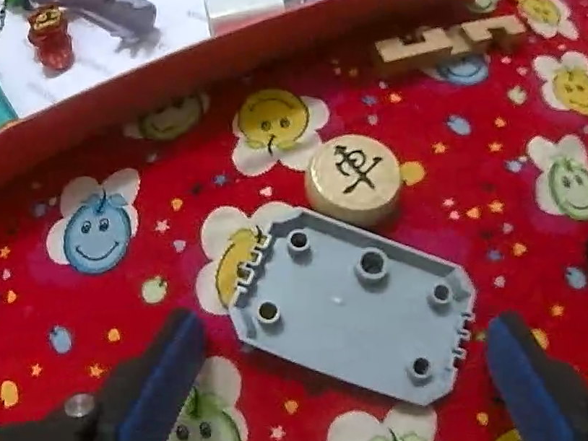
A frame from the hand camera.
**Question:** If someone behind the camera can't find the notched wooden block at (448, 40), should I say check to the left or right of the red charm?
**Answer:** Right

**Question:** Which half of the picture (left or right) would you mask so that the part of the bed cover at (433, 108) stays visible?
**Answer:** Left

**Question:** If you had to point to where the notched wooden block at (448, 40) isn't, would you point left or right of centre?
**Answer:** Left

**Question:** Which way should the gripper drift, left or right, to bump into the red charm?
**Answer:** Left

